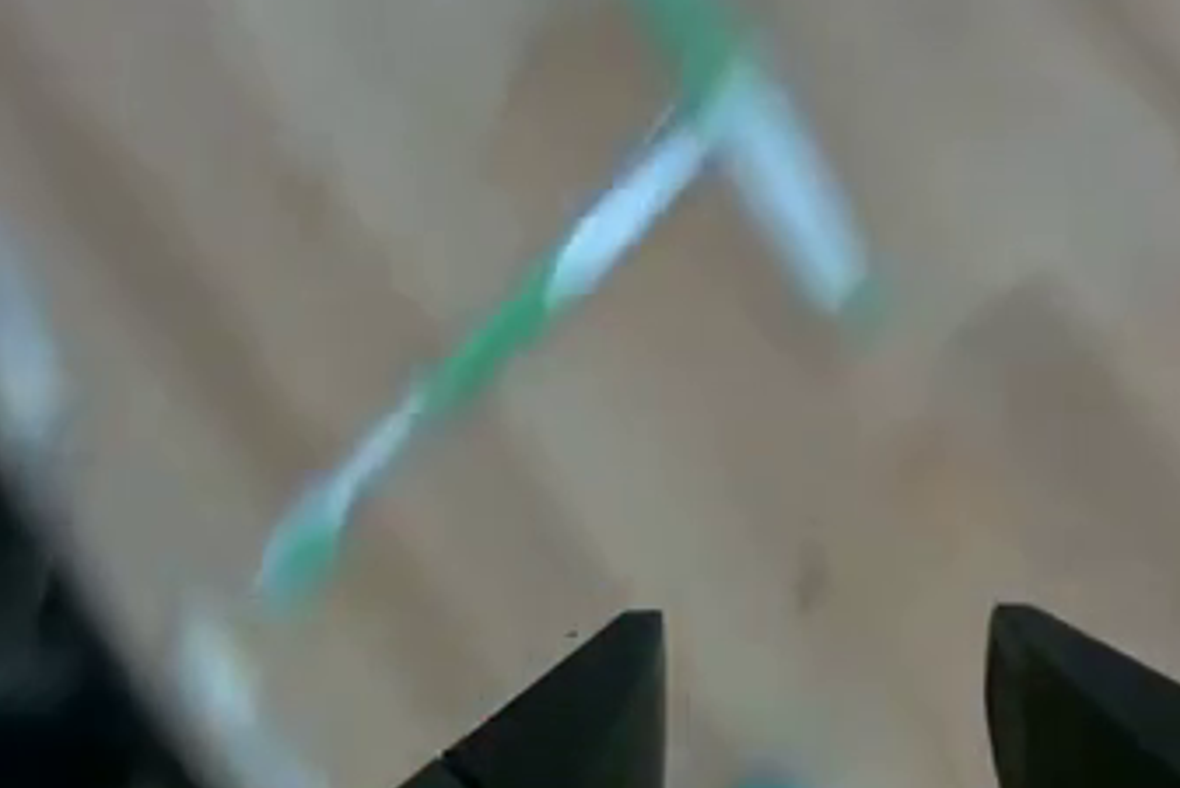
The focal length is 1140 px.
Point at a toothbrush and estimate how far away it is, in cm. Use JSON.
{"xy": [611, 225], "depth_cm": 29.1}
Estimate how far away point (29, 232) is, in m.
0.339
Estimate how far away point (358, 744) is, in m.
0.322
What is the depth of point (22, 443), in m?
0.342
